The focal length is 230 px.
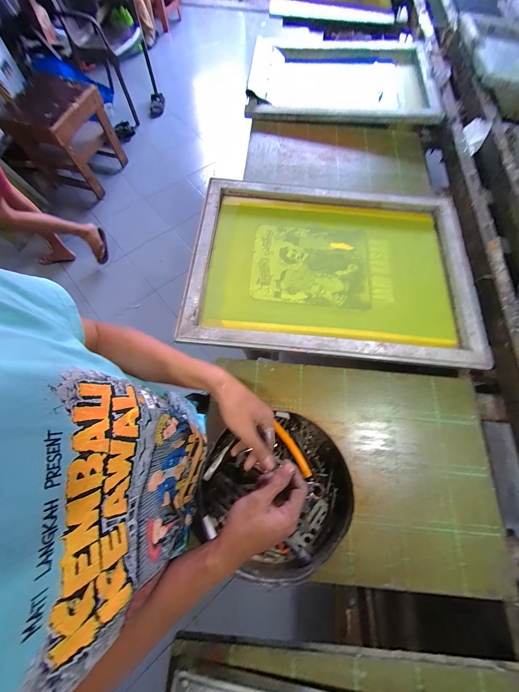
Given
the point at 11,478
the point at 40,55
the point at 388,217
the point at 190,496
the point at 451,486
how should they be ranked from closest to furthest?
1. the point at 11,478
2. the point at 190,496
3. the point at 451,486
4. the point at 388,217
5. the point at 40,55

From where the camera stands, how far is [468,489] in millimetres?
470

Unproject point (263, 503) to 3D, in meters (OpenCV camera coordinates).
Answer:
(0.006, 0.203, 0.301)

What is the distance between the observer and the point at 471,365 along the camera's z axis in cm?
53.0

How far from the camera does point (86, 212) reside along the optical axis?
178.9 centimetres

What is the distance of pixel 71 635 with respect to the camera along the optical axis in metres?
0.169

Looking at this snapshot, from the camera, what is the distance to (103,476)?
209mm

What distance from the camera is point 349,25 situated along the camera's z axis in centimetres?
120.5

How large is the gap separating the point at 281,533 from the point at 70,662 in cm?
20.2

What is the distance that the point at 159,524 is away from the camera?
29.5cm

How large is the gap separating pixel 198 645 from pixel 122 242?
2139mm

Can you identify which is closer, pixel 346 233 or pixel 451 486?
pixel 451 486

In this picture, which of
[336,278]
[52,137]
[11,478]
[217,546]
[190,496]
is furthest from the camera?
[52,137]

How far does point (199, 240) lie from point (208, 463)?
1.791 ft

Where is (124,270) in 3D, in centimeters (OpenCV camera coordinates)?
(-100.4, -55.9, 173.2)

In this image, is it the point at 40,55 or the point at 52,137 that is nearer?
the point at 52,137

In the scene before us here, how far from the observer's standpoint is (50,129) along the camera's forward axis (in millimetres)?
1393

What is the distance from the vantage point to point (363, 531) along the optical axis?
44.3 cm

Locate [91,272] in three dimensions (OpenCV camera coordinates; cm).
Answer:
(-122.5, -53.6, 169.9)

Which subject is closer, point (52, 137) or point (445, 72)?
point (445, 72)

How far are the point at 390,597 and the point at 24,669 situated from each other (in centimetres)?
123.4

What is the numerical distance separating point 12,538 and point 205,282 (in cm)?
53.2

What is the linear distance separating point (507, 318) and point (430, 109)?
753mm
